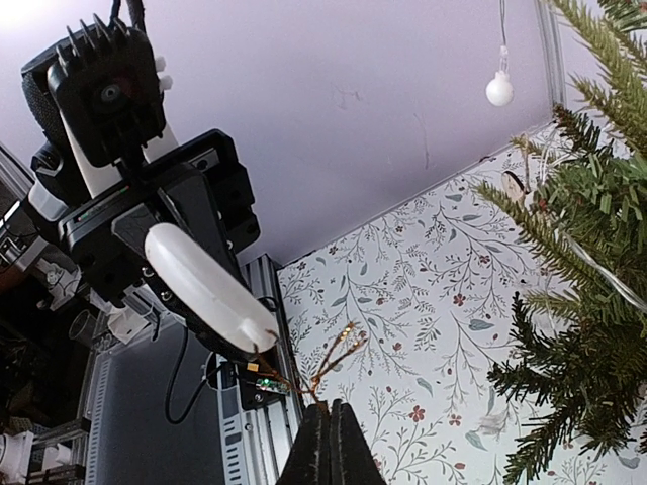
Q: Please determine how far apart the small white bulb at <499, 91> and the tree at <591, 303> are. Measure in centimetres. Tell me briefly.
A: roughly 11.3 cm
Q: Please determine how far apart pixel <265, 269> and pixel <379, 44> are. Measure in centimetres. Tell me briefly.
A: roughly 45.6 cm
Q: Please determine how far apart pixel <444, 218> and pixel <364, 471> are. Measure in centimetres. Tell me briefly.
A: roughly 53.2 cm
Q: Please determine how far apart pixel <227, 144> and pixel <414, 388> are. Measure in centimetres. Tell me briefly.
A: roughly 35.0 cm
Q: The small white bulb at <499, 91>: more than 10 cm from the lens or not? Return a boolean.
A: True
